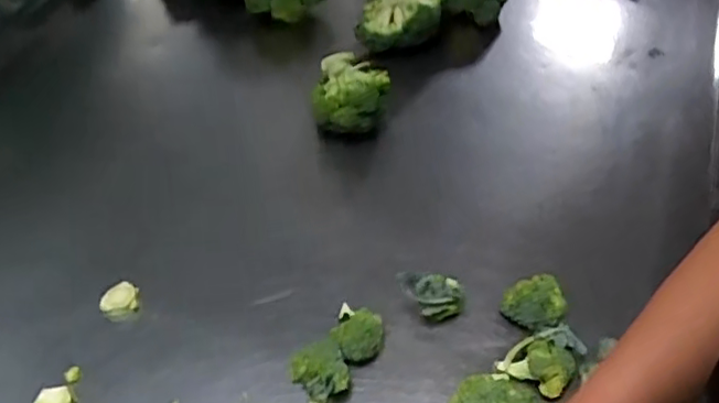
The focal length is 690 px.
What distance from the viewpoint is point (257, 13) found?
1102 millimetres

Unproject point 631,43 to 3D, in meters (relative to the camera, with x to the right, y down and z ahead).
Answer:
(0.407, -0.237, 1.028)

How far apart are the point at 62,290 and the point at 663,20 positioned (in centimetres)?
94.7

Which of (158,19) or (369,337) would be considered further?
(158,19)

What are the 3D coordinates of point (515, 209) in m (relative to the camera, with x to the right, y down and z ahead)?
(0.200, 0.011, 0.878)

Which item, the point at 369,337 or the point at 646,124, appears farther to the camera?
the point at 646,124

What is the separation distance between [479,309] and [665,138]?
1.221ft

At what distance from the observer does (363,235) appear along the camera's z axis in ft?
2.822

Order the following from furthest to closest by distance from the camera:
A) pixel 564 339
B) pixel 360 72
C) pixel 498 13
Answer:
1. pixel 498 13
2. pixel 360 72
3. pixel 564 339

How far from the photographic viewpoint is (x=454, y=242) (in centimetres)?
83.7

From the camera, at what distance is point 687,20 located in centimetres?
105.4

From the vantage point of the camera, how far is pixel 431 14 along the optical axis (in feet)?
3.464

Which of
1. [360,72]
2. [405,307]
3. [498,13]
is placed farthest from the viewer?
[498,13]

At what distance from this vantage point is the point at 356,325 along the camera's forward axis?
708mm

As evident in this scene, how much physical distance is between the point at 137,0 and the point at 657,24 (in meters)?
0.936

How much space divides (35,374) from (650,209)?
738 mm

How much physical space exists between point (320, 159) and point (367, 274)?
187 mm

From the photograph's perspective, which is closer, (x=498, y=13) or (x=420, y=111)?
(x=420, y=111)

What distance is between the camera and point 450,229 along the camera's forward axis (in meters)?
0.887

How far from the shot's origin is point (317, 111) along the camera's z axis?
0.943m

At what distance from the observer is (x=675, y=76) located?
97.4cm

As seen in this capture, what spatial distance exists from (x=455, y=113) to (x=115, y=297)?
1.726 feet

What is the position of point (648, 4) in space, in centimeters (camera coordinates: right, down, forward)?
(47.2, -32.1, 112.0)
